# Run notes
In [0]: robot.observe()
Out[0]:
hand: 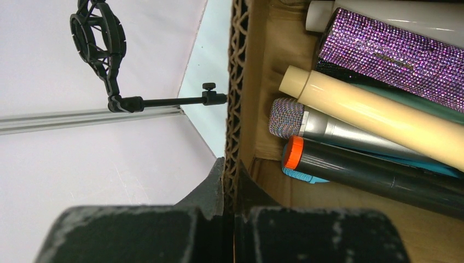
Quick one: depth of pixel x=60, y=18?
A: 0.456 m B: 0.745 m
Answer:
A
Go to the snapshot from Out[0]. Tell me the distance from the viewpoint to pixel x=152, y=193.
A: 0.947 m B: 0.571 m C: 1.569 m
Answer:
B
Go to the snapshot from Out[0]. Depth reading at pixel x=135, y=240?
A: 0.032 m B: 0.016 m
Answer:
A
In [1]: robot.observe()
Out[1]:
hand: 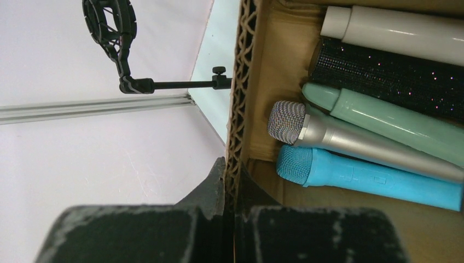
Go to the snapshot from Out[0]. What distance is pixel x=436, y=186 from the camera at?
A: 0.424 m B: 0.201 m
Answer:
B
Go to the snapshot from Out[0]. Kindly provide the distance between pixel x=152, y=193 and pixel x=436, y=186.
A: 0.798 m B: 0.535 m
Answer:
B
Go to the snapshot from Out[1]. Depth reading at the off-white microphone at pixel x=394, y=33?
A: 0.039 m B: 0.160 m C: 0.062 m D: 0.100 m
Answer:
B
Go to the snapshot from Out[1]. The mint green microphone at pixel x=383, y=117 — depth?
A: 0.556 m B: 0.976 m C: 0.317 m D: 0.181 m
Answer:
D
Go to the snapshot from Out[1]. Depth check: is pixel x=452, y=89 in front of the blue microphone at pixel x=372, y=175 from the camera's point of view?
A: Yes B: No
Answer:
A
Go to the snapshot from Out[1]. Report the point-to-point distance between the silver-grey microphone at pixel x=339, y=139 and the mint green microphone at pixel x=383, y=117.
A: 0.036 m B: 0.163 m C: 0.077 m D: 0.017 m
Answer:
A
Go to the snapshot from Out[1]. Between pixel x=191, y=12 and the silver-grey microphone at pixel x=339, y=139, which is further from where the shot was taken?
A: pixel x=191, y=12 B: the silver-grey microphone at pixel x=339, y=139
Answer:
A
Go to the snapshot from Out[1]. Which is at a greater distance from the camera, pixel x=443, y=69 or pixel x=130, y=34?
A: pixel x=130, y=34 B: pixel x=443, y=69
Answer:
A
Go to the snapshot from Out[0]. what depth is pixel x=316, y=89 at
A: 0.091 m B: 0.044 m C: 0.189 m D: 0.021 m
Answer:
C
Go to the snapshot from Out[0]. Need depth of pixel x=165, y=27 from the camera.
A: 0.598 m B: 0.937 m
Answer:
A
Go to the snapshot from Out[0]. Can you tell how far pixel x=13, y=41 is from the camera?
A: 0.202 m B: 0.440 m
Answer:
B
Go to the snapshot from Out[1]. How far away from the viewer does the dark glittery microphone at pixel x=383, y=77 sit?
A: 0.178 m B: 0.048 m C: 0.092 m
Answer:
A
